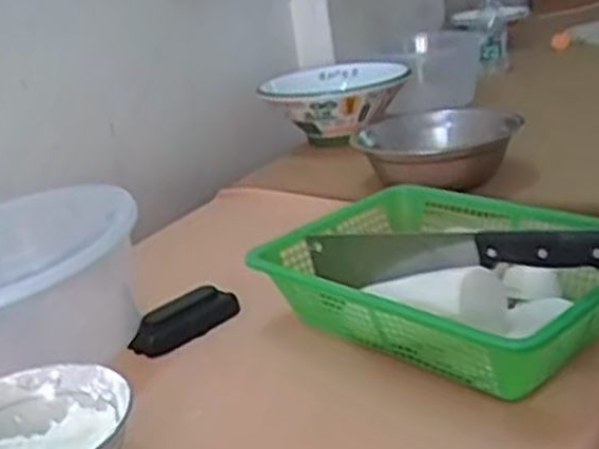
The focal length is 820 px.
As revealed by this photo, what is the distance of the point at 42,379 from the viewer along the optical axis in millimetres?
614

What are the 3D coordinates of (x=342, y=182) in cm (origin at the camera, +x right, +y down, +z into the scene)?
(5.7, -5.6, 109.5)

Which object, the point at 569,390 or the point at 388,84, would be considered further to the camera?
the point at 388,84

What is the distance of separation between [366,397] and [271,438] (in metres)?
0.08

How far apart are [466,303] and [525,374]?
0.245 feet

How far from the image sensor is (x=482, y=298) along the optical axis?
63.7 cm

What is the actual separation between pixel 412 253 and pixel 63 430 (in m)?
0.31

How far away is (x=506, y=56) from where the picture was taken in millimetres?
1646

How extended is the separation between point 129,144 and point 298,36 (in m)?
0.46

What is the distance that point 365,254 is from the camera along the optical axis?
0.73 m

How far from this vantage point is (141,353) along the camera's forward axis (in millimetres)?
745

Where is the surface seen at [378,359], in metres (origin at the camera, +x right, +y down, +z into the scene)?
(0.065, 0.113, 0.681)

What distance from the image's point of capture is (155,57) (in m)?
1.17

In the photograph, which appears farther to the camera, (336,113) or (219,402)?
(336,113)

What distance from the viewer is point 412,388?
633mm

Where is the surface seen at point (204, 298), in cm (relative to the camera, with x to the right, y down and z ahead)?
(-9.3, 7.2, 79.7)

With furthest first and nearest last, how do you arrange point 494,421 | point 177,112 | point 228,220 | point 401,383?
point 177,112
point 228,220
point 401,383
point 494,421

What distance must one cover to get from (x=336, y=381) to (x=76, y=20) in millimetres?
635

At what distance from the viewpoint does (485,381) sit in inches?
23.83

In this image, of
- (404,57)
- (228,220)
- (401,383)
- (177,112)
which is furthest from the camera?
(404,57)

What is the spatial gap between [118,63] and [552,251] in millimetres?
724

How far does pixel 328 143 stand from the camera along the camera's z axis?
1.29m

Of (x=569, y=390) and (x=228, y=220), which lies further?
(x=228, y=220)
